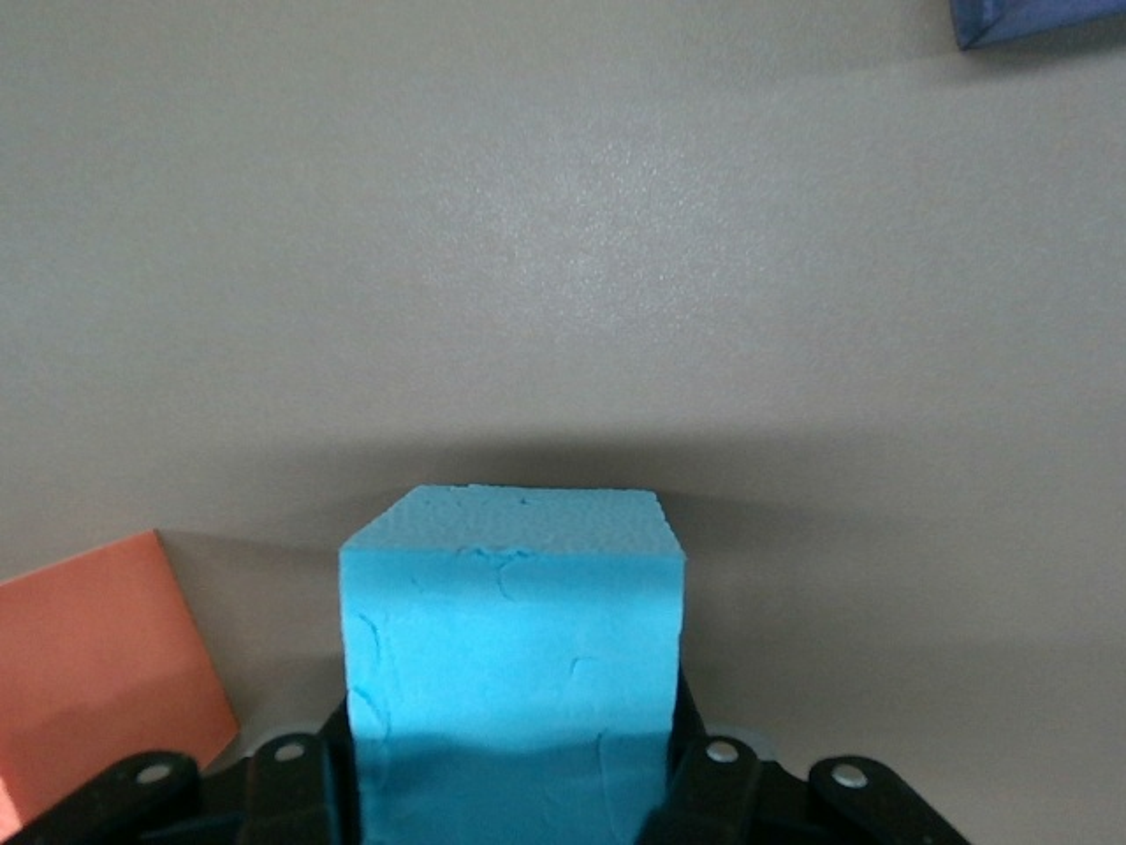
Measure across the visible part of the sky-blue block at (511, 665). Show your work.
Real span ≈ 5.5 cm
Opposite edges: (347, 665), (676, 665)
Apparent span = 676 - 347 = 329 px
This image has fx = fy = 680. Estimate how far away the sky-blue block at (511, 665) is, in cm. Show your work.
Depth = focal length × real span / apparent span = 680 × 5.5 / 329 = 11.4 cm
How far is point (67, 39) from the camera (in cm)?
16.5
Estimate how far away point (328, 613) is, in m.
0.178
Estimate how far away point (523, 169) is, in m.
0.164
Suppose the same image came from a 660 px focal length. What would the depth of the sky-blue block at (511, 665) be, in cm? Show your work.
Depth = focal length × real span / apparent span = 660 × 5.5 / 329 = 11.0 cm
